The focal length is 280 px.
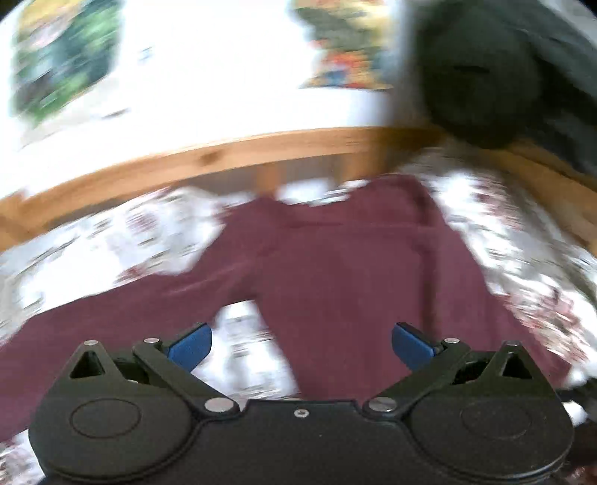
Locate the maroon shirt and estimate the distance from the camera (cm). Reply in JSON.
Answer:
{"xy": [335, 269], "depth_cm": 38.6}

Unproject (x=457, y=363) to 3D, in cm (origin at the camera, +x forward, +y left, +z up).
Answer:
(7.4, -5.0, -3.4)

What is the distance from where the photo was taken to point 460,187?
49.4 centimetres

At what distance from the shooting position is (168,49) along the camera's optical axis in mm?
361

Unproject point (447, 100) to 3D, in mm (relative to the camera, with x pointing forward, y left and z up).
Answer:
(377, -250, 268)

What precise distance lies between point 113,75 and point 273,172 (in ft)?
1.24

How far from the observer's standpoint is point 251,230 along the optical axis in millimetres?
429

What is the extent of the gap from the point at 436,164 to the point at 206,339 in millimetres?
588

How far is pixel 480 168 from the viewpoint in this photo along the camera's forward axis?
498 mm

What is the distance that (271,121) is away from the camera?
525 millimetres

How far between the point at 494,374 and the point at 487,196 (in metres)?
0.54

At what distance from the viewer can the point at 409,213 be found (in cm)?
48.3

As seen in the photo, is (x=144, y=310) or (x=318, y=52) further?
(x=318, y=52)

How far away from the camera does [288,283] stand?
1.200 ft

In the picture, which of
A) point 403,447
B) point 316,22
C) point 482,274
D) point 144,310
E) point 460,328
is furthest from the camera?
point 316,22

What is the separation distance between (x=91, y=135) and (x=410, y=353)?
0.57 m

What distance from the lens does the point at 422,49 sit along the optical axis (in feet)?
1.20

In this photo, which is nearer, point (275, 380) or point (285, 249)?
point (275, 380)
